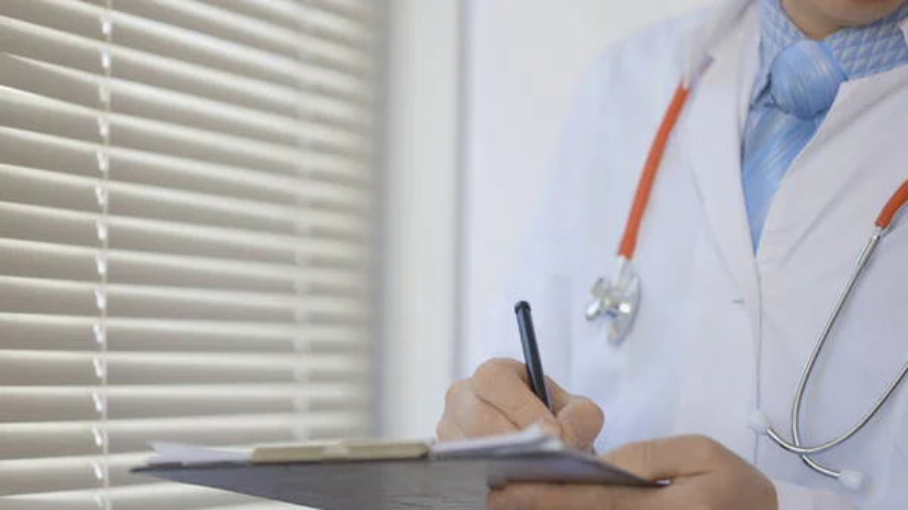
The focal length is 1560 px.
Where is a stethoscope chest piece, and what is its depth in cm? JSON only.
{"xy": [616, 301], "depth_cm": 130.1}
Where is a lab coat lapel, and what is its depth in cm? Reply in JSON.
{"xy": [722, 155], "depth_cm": 129.7}
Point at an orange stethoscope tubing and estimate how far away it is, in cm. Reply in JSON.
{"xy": [651, 173], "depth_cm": 134.3}
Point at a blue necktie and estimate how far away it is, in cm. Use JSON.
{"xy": [786, 121], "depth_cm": 129.9}
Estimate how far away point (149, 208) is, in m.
1.372
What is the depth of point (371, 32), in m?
1.691
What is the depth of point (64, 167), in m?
1.290
